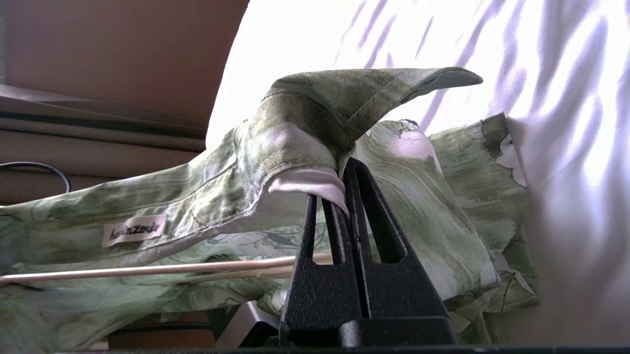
> The spot at column 330, row 52 closer than the spot at column 281, row 63? Return a boolean.
true
> Guess how far the spot at column 563, row 304 is from the lens. I need it in m. Number only.
0.226
> Could you estimate how far the spot at column 305, row 36 is from the camera, in m? Number only.
0.524
> If you measured from the camera, would the spot at column 513, row 68 or the spot at column 352, row 26 be closer?
spot at column 513, row 68
> what depth is the spot at column 602, row 223 at
I need it in m. Number only.
0.217
> Length of the straight line joining the spot at column 602, row 223 and the spot at column 513, row 68, in m? Number only.
0.138
